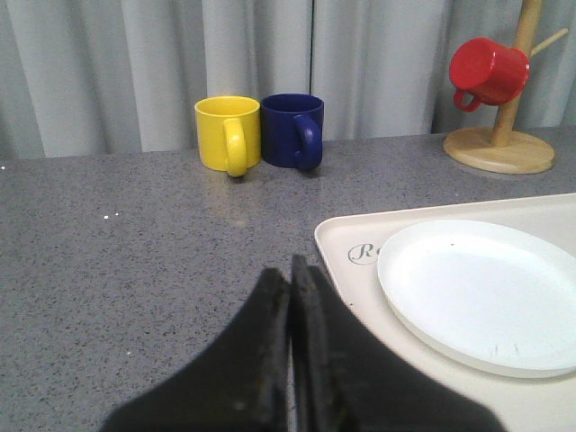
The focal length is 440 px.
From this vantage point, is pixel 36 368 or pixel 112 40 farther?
pixel 112 40

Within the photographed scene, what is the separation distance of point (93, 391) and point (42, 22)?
0.469 m

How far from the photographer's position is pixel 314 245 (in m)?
0.453

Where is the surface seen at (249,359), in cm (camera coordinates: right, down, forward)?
(-0.7, 2.7, 7.4)

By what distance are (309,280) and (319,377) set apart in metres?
0.033

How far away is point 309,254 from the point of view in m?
0.439

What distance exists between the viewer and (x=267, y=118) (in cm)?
59.2

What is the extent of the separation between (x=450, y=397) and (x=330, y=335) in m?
0.024

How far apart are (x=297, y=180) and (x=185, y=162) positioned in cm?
16.7

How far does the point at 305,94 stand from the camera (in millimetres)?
655

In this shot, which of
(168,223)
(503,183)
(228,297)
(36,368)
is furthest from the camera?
(503,183)

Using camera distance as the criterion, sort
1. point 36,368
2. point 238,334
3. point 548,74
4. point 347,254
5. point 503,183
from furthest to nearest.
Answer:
1. point 548,74
2. point 503,183
3. point 347,254
4. point 36,368
5. point 238,334

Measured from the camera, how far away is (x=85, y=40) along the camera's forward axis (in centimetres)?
60.1

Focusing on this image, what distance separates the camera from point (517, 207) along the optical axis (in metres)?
0.509

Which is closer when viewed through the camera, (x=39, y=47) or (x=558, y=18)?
(x=39, y=47)

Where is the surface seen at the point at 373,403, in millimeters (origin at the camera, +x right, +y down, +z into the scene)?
(11, 28, 61)

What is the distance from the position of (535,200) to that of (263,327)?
0.513m

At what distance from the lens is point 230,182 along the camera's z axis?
576 mm

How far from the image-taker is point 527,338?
340mm

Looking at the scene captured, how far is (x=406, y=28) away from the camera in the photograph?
2.070 feet

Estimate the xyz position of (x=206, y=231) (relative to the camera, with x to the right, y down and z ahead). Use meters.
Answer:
(-0.088, 0.038, 0.474)

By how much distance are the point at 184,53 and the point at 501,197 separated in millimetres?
464

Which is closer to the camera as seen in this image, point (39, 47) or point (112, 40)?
point (39, 47)
